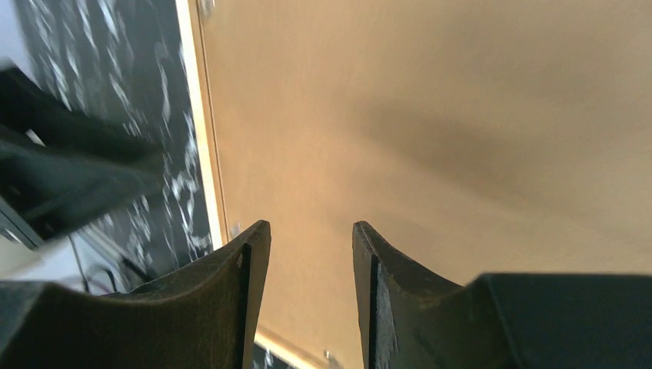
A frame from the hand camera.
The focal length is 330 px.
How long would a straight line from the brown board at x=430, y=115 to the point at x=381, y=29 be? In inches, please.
They're about 2.1 in apart.
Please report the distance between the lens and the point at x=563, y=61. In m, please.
Estimated at 0.139 m.
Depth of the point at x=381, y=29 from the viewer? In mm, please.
Roughly 177 mm.
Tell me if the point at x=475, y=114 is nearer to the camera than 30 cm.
yes
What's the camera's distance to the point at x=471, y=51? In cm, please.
Close to 15.7 cm.
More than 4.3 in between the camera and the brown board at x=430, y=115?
yes
